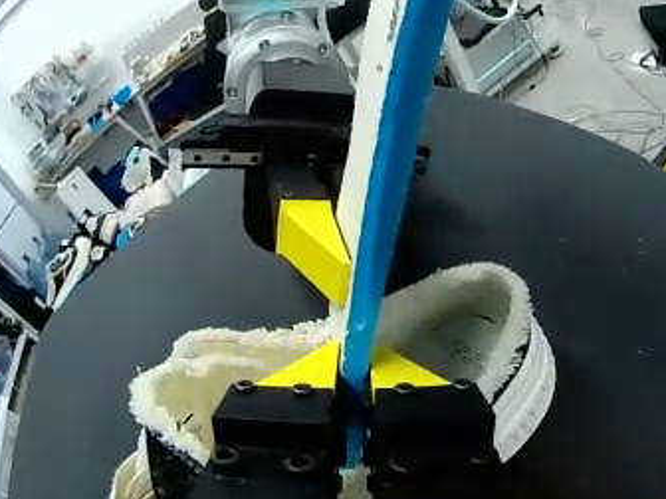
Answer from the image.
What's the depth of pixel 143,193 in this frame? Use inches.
approx. 48.7 in

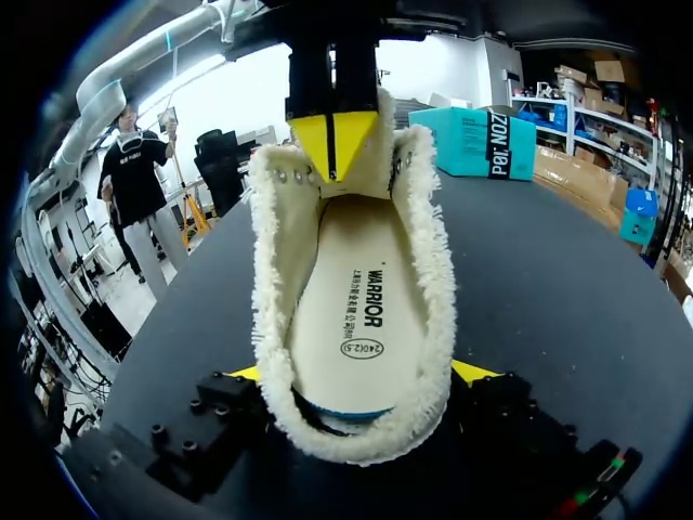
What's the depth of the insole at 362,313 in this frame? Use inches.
approx. 3.8 in

